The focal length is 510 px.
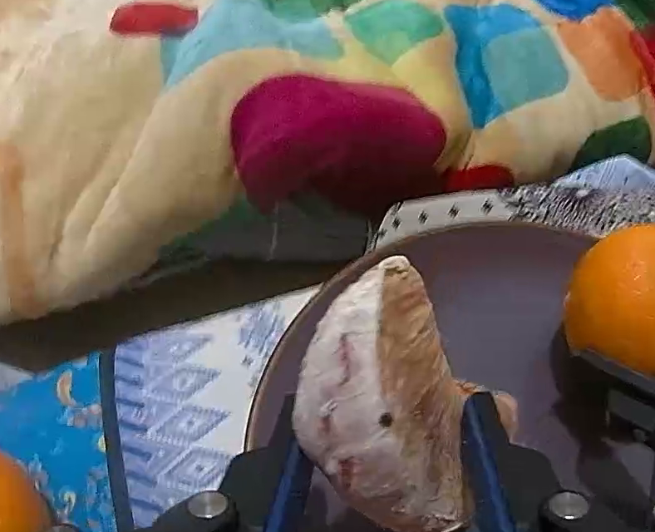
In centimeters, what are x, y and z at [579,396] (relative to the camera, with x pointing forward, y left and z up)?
(16.8, -9.2, -4.8)

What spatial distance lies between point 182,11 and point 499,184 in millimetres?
346

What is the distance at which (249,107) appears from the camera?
31.0 centimetres

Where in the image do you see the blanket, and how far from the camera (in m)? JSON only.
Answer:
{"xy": [193, 76], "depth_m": 0.321}

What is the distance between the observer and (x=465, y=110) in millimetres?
389

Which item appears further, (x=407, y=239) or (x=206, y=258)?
(x=206, y=258)

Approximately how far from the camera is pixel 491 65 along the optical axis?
412 millimetres

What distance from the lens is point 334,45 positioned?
1.292 ft

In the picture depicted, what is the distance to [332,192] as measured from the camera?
354 millimetres

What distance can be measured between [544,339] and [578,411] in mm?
31

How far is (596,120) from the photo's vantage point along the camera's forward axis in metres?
0.395

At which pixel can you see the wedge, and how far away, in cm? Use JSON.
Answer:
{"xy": [384, 417], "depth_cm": 9.1}

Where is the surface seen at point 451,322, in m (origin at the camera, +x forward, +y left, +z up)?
(0.189, -0.047, -0.022)

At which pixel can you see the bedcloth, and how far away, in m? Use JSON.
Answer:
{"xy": [85, 409], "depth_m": 0.180}

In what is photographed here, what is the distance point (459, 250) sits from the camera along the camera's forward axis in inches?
7.90

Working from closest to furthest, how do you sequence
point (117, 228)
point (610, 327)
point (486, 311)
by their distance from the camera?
point (610, 327), point (486, 311), point (117, 228)

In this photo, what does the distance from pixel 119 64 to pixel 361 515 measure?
0.369 meters

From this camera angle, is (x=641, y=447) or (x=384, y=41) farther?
(x=384, y=41)

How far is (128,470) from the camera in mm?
165

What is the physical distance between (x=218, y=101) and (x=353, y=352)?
262 mm
